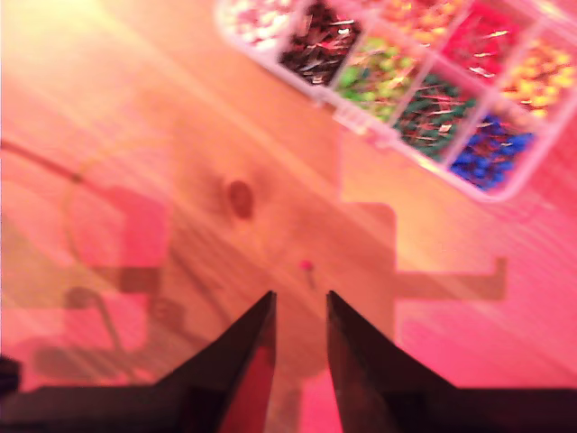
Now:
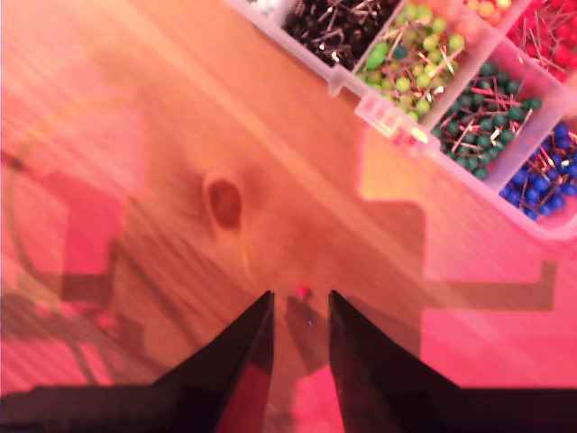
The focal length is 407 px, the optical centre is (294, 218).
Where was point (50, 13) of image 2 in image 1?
[106, 65]
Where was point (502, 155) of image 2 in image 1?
[450, 143]
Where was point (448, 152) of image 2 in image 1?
[407, 143]
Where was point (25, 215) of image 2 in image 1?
[87, 219]
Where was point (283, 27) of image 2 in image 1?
[278, 62]
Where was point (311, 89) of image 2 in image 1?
[302, 106]
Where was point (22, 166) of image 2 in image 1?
[84, 181]
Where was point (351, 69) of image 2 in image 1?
[328, 87]
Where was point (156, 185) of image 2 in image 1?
[187, 188]
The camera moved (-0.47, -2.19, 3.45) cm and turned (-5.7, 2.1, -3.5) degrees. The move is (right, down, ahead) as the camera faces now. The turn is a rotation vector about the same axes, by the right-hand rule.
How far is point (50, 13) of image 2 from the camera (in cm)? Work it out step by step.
Match in image 1: (106, 65)
Lens distortion: small
Without the rotation = (106, 65) rotated by (5.7, -2.1, 3.5) degrees = (90, 1)
Parallax in x = 90 − 50 = 40 px
Pixels from centre = 90 − 294 = -204 px
Depth = (focal length × move right − pixels from centre × move ahead) / parallax = (407 × (-0.47) − (-204) × 3.45) / 40 = (-191.29 − (-703.8)) / 40 = 512.51 / 40 = 12.8 cm
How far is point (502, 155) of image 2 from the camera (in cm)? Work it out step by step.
Match in image 1: (450, 143)
Lens distortion: small
Without the rotation = (450, 143) rotated by (5.7, -2.1, 3.5) degrees = (442, 111)
Parallax in x = 442 − 502 = -60 px
Pixels from centre = 442 − 294 = 148 px
Depth = (focal length × move right − pixels from centre × move ahead) / parallax = (407 × (-0.47) − 148 × 3.45) / (-60) = (-191.29 − 510.6) / (-60) = -701.89 / (-60) = 11.7 cm
